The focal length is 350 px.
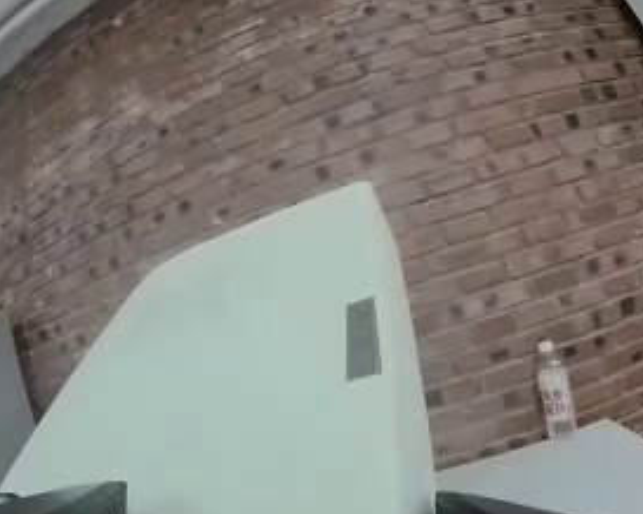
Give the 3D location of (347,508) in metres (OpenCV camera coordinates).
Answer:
(0.007, 0.055, 0.066)

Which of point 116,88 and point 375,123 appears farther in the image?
point 116,88

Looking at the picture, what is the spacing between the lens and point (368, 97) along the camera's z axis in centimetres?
89.9

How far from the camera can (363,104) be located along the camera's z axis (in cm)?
89.7

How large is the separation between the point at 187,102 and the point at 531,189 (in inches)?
36.66

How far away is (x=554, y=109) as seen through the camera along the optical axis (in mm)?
840

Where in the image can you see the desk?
(630,489)

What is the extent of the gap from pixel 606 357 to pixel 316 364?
0.971 metres

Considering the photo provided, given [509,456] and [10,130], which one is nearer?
[509,456]

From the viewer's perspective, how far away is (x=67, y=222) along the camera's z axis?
97.4 cm

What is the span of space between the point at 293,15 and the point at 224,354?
112.1 centimetres

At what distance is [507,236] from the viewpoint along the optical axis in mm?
813

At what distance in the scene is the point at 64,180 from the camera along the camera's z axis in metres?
0.997

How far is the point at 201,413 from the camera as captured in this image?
0.329 feet

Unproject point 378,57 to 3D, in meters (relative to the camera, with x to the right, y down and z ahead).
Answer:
(0.155, -0.526, 0.912)

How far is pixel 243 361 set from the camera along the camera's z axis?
112mm

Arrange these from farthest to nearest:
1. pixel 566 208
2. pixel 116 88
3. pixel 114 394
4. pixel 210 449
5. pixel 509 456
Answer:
1. pixel 116 88
2. pixel 566 208
3. pixel 509 456
4. pixel 114 394
5. pixel 210 449

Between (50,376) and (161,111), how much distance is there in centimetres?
91.2

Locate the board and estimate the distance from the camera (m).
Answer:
[257, 442], 0.088 m
